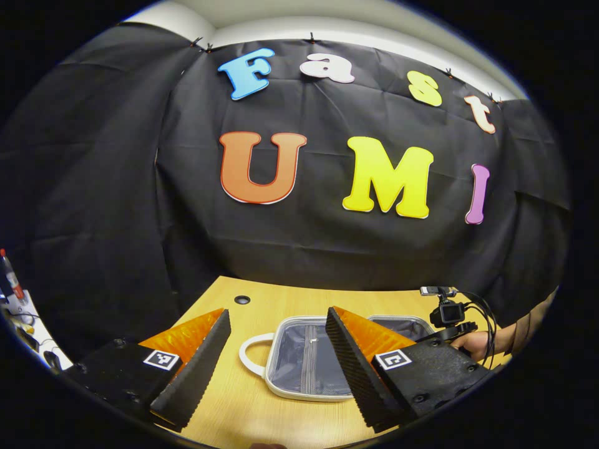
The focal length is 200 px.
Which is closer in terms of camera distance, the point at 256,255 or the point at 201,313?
the point at 201,313

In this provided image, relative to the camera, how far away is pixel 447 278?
2.213 ft

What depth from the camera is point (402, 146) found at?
58.6 cm

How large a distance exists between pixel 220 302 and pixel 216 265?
199 mm

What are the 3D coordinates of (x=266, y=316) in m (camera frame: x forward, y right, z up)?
(0.520, -0.092, -0.308)

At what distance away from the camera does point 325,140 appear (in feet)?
1.973

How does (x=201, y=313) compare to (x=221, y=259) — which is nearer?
(x=201, y=313)

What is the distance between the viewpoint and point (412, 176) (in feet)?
1.971

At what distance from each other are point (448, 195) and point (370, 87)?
55.8 cm

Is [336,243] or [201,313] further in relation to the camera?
[336,243]

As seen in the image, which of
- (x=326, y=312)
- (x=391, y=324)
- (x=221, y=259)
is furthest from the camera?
(x=221, y=259)

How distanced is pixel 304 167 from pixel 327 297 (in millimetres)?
515

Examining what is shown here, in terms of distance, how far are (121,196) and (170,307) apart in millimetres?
552

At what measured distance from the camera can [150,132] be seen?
47.8 cm

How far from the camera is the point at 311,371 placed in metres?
0.283

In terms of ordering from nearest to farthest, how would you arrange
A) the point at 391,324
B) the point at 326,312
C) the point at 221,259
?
1. the point at 391,324
2. the point at 326,312
3. the point at 221,259

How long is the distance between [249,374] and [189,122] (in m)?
0.886

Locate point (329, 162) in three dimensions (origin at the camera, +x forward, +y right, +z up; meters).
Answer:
(0.614, 0.099, 0.230)

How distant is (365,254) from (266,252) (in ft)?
1.146

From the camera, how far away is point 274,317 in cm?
52.2

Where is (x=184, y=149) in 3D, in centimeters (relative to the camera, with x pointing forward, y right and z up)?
(56.7, -40.1, 30.7)

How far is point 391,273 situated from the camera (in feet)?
2.217

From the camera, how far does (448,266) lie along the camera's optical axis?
662 millimetres
